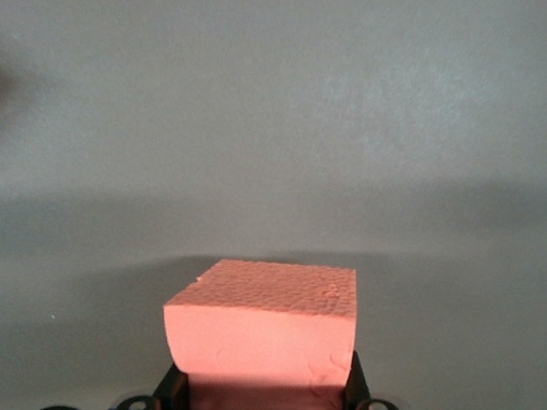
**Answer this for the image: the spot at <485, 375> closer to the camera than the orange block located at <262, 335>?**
No.

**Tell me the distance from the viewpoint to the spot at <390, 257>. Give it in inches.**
9.4 in.

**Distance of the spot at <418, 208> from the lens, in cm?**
23.6 cm.

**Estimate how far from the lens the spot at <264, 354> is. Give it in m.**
0.126 m.

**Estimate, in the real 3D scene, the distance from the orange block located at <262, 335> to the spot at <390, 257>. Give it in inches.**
5.2 in.

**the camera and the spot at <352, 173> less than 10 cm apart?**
No.

